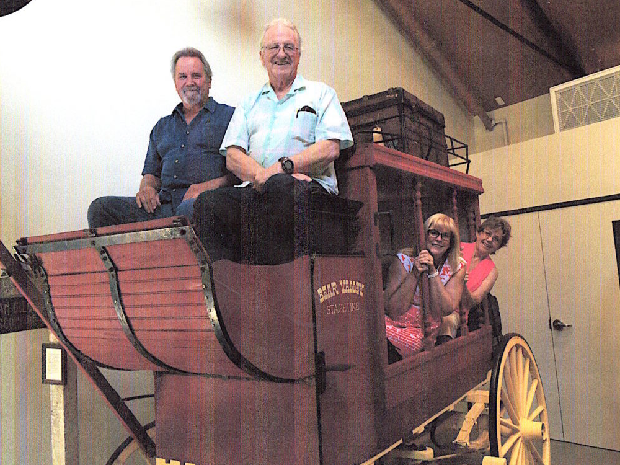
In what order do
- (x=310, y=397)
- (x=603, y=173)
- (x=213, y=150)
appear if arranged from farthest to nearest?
1. (x=603, y=173)
2. (x=213, y=150)
3. (x=310, y=397)

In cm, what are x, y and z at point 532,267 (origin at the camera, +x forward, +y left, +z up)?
(292, -133, -21)

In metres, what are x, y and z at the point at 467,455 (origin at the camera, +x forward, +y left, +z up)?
(2.11, -0.68, -0.96)

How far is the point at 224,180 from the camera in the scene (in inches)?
48.7

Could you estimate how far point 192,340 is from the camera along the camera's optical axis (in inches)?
37.2

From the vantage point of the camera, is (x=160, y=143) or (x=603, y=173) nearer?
(x=160, y=143)

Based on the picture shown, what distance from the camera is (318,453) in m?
0.99

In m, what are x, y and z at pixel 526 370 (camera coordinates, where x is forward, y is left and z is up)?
(1.94, -0.86, -0.55)

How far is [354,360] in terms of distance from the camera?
3.73ft

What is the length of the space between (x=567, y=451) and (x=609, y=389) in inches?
16.4

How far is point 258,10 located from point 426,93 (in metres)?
0.80

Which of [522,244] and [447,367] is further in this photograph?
[522,244]

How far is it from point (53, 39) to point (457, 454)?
186 centimetres

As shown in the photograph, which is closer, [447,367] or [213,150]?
[213,150]

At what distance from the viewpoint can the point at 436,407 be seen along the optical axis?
147cm

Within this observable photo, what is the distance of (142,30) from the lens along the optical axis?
61.7 inches

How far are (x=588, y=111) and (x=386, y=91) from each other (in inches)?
57.7

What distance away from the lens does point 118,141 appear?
5.26 ft

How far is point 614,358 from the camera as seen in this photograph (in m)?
2.67

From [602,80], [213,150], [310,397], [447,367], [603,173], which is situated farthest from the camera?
[603,173]

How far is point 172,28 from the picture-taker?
1583mm

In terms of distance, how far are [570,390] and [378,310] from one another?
7.24 ft

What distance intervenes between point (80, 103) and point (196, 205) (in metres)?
0.82
